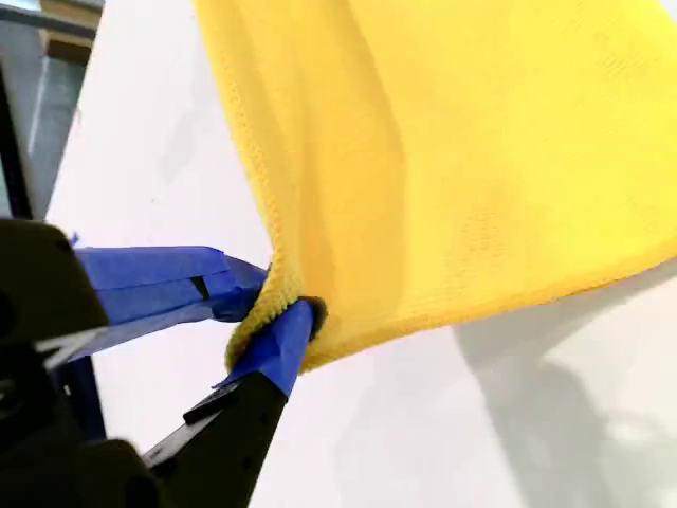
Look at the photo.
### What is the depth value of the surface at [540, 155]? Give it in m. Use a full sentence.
From the lens, the surface at [540, 155] is about 0.156m away.

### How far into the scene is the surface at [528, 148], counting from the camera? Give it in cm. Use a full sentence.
Looking through the camera, the surface at [528, 148] is about 15.8cm away.

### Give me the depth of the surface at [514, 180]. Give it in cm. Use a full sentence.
The surface at [514, 180] lies at roughly 15.8cm from the camera.

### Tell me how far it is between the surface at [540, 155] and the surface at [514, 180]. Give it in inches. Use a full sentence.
In the real scene, the surface at [540, 155] and the surface at [514, 180] are separated by 0.4in, point to point.

